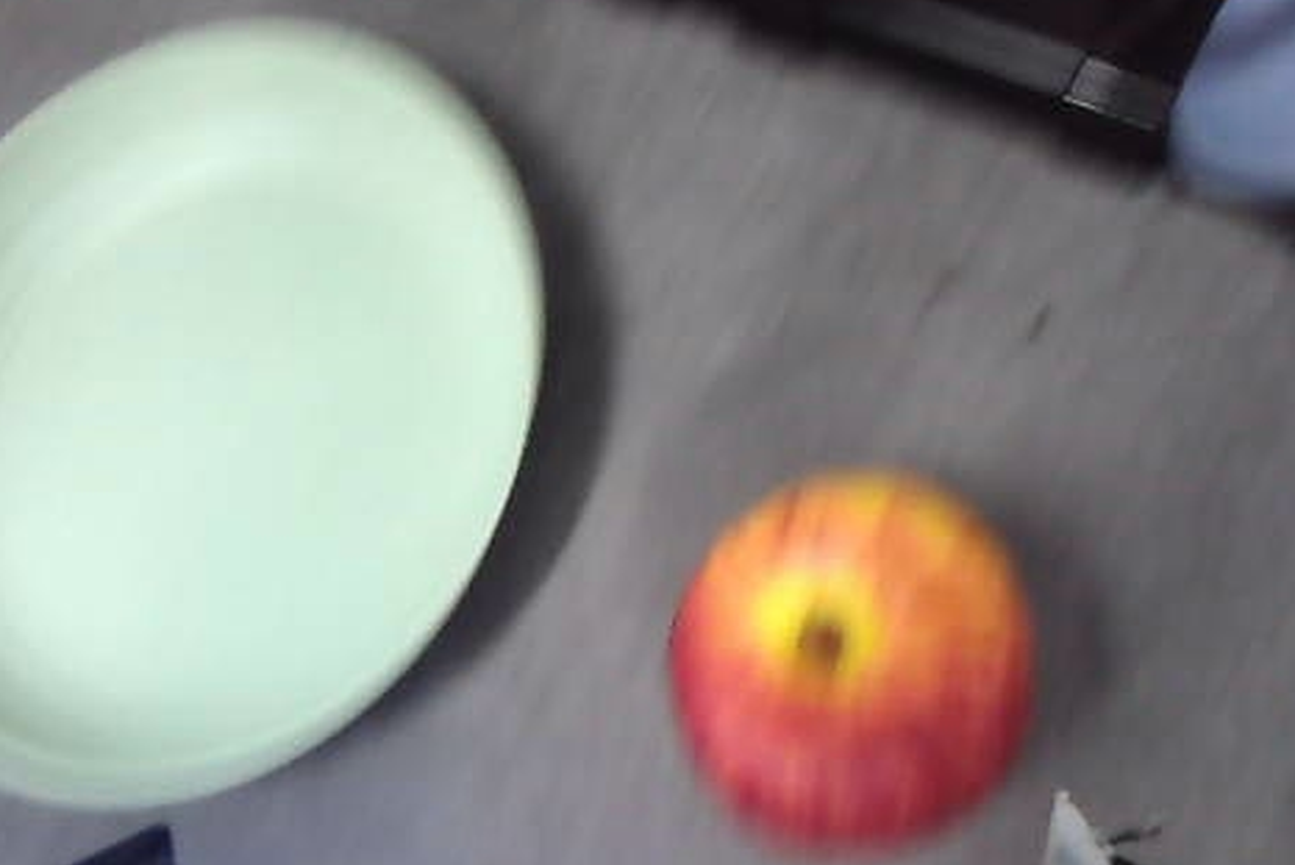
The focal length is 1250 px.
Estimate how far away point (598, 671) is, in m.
0.31
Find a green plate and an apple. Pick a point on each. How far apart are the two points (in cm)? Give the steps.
Green plate: pixel (182, 438), depth ≈ 34.7 cm
Apple: pixel (848, 652), depth ≈ 22.8 cm
Offset in the image plane ≈ 17.3 cm
Depth offset = 34.7 − 22.8 = 11.9 cm
Straight-line distance = √(offset in the image plane² + depth offset²) = √(17.3² + 11.9²) = 21.0 cm
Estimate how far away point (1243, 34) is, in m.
0.28
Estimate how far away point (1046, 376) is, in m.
0.30
